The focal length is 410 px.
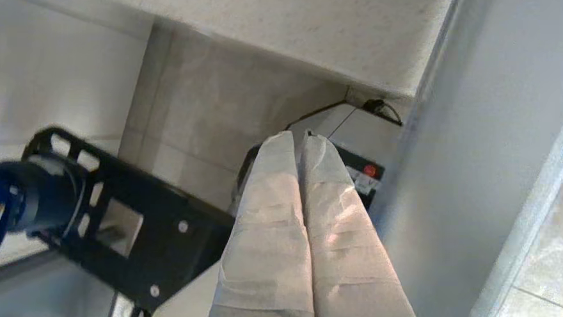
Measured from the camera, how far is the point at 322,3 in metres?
0.372

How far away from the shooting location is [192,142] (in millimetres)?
1281

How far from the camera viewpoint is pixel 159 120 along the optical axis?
1.298 meters

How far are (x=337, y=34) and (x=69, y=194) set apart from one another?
0.363 metres

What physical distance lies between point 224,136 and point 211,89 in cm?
14.6

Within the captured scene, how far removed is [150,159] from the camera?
1.332m

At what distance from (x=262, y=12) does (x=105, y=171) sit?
279mm

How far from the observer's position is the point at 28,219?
1.417 ft

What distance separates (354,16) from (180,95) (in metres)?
0.976

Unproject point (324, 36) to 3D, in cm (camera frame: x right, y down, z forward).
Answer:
(3.7, -10.9, 37.5)

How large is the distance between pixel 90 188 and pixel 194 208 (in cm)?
14.7

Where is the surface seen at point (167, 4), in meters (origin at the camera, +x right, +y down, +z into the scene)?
(-0.115, -0.155, 0.413)

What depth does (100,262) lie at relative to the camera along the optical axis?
513 millimetres

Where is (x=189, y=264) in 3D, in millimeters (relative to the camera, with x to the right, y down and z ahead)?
(-111, 127, 485)

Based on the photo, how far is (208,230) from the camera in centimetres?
47.4

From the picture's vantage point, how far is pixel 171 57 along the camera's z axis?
4.109 feet

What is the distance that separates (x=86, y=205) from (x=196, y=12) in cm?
28.0

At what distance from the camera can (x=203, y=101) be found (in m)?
1.250
